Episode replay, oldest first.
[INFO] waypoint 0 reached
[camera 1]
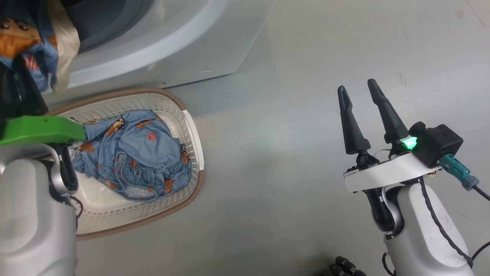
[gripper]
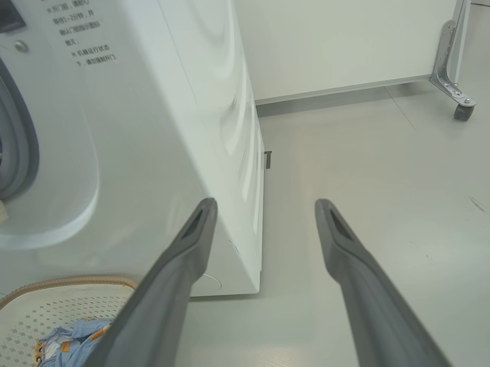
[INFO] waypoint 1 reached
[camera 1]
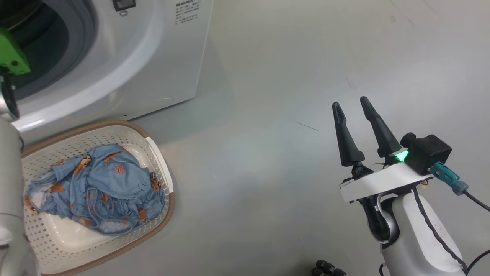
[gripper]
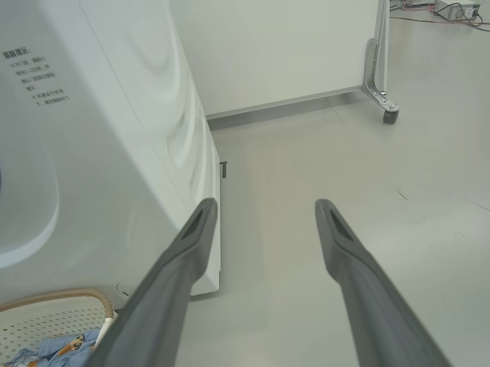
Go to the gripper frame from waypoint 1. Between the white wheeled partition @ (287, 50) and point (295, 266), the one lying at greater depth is the white wheeled partition @ (287, 50).
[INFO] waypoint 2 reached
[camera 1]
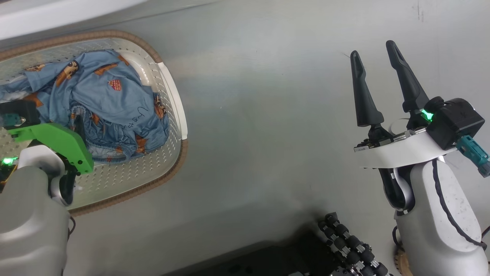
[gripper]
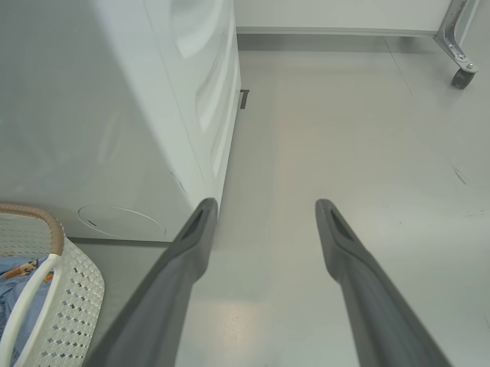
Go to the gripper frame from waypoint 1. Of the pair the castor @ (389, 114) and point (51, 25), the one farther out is the castor @ (389, 114).
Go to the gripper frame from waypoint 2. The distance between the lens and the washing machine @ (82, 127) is 18.9 centimetres.
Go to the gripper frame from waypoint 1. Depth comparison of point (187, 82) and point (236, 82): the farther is point (236, 82).
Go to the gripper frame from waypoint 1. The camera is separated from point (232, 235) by 58.1 centimetres.
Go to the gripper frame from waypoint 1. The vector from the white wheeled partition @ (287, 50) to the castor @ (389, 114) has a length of 37.7 centimetres.
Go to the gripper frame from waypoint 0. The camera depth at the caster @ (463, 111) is 64.1 centimetres.
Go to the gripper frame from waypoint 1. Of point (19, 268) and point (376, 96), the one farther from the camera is point (376, 96).
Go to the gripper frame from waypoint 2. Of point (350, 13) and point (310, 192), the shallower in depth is point (310, 192).
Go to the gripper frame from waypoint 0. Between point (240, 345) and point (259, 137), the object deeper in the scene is point (259, 137).
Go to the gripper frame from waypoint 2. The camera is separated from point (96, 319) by 32.6 centimetres.
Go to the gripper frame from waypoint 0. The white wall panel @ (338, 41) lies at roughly 67.5 centimetres from the camera.
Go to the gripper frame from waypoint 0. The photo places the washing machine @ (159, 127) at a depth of 19.8 centimetres.
